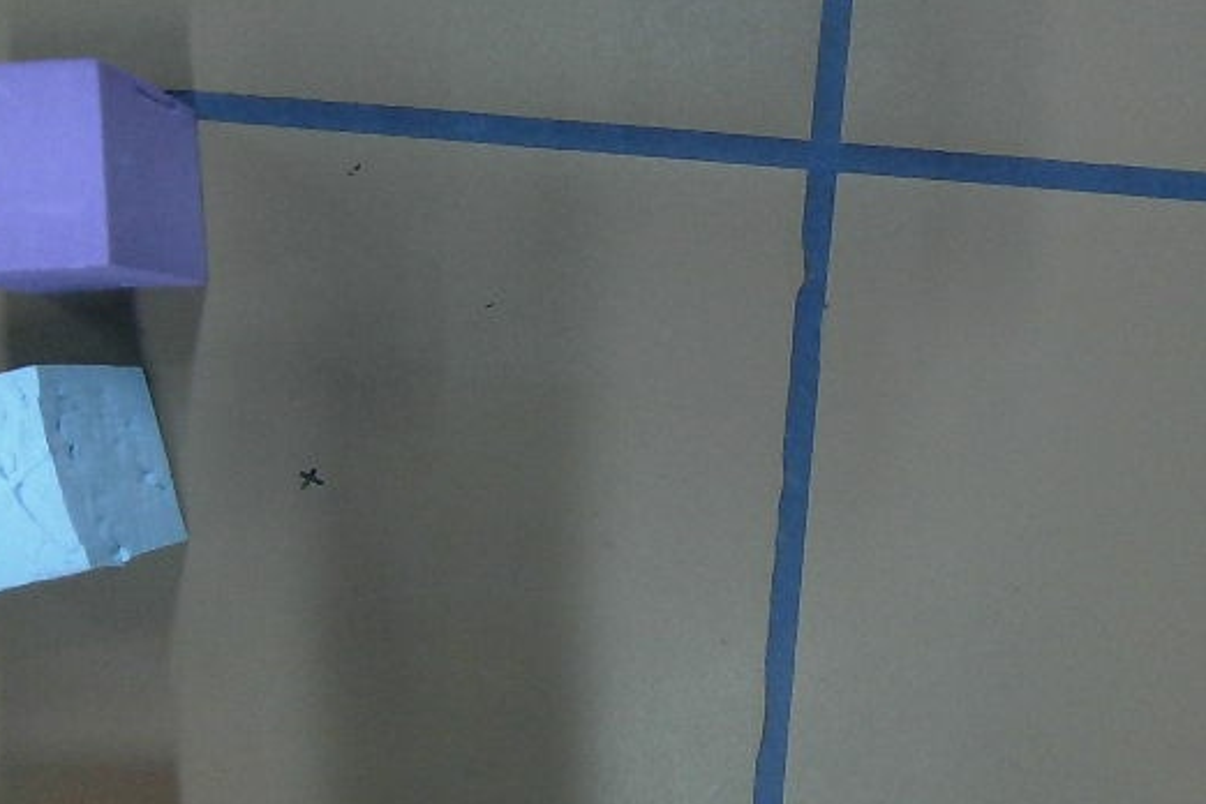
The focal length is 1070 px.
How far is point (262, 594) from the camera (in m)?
0.37
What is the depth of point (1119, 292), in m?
0.37
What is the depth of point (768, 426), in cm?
36.6
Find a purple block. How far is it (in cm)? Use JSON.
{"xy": [86, 165], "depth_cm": 30.3}
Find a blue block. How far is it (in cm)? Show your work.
Location: (70, 472)
Endpoints: (32, 368), (80, 572)
Apparent size = √((80 - 32)² + (572 - 368)²) = 210 px
Actual size ≈ 6.1 cm
Depth = focal length · actual size / apparent size = 1070 · 6.1 / 210 = 31.1 cm
